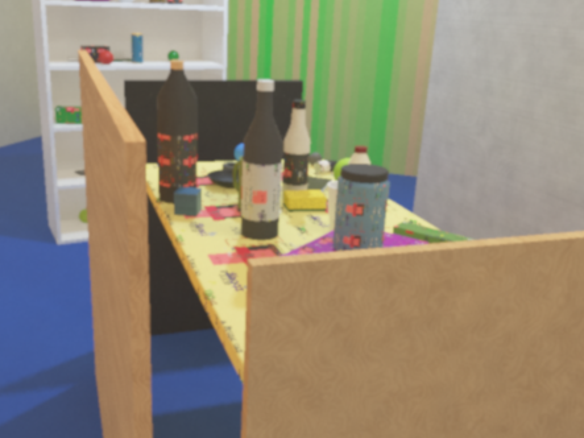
**Question:** How far does the camera sit from the sponge at [305, 201], in cm?
**Answer:** around 142 cm

**Question:** Pixel [249, 136] — depth, in cm?
**Answer:** around 119 cm

**Question:** Can you measure the sponge at [305, 201] to pixel [293, 209], in cm?
**Answer:** around 3 cm

**Question:** Depth comparison between the jar at [360, 207] and the bottle at [295, 151]: which is farther?
**Answer:** the bottle

**Question:** Estimate the distance from the camera to the cube at [187, 201]. Give it in cm.
**Answer:** around 134 cm

**Question:** Estimate the distance from the camera to pixel [313, 157]. Give it in cm.
**Answer:** around 181 cm

**Question:** Estimate the true distance between pixel [372, 213] and the jar at [360, 207]. Give it in cm.
**Answer:** around 2 cm

**Question:** Camera distance of pixel [179, 209], in cm?
**Answer:** around 135 cm

